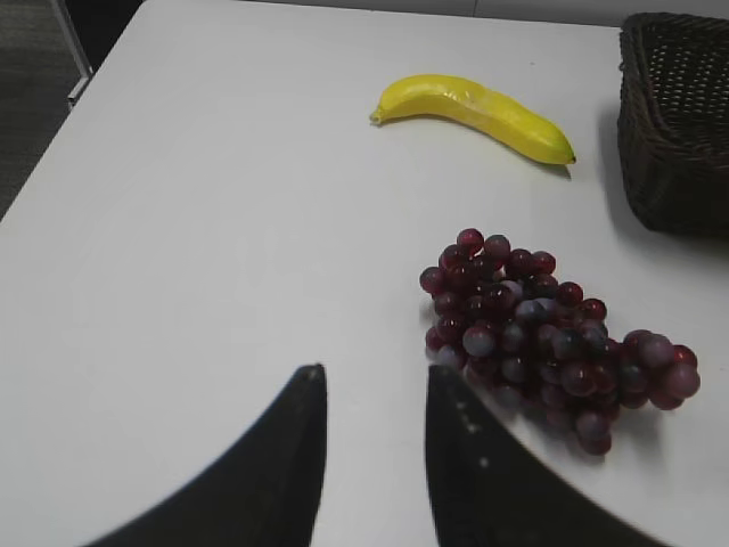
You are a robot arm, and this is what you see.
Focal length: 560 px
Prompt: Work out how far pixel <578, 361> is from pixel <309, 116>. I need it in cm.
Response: The straight-line distance between pixel <578, 361> and pixel <309, 116> is 33.1cm.

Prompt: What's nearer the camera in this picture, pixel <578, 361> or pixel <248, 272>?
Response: Checking pixel <578, 361> against pixel <248, 272>, the one with less depth is pixel <578, 361>.

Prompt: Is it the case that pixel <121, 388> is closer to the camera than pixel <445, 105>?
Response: Yep.

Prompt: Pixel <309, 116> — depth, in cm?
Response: Pixel <309, 116> lies at roughly 51.7cm from the camera.

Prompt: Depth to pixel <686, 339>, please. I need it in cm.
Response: Pixel <686, 339> lies at roughly 37.0cm from the camera.

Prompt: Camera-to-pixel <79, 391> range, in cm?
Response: The z-distance from the camera to pixel <79, 391> is 35.6cm.

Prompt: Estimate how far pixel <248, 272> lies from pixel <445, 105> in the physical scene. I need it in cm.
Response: The distance of pixel <445, 105> from pixel <248, 272> is about 22.9cm.

